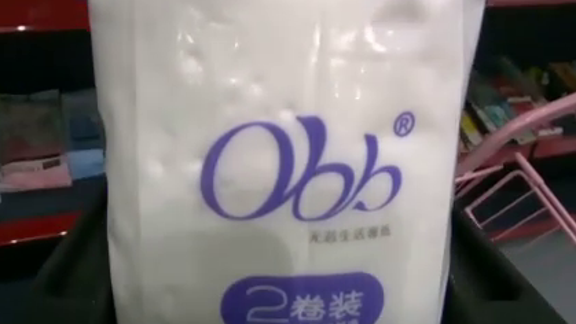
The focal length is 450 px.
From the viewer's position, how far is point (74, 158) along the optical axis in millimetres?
748

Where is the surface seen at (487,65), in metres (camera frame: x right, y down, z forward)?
(0.501, -0.248, 1.263)

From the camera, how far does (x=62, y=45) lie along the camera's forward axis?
813mm

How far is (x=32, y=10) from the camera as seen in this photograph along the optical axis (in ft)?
1.369

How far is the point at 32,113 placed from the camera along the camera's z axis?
779 mm

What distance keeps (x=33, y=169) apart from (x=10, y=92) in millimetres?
206

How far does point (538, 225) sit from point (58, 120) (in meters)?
1.354

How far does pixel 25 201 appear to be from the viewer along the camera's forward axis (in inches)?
28.48

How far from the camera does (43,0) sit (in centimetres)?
41.8

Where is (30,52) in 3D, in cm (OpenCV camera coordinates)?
(-47.8, -20.4, 79.6)

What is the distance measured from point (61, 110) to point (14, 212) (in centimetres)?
20.1

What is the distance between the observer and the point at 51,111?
0.786 m

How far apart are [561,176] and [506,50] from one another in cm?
66.3

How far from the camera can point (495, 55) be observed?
1286 millimetres

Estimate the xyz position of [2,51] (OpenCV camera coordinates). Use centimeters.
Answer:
(-52.1, -20.3, 77.4)

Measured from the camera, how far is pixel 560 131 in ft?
3.854
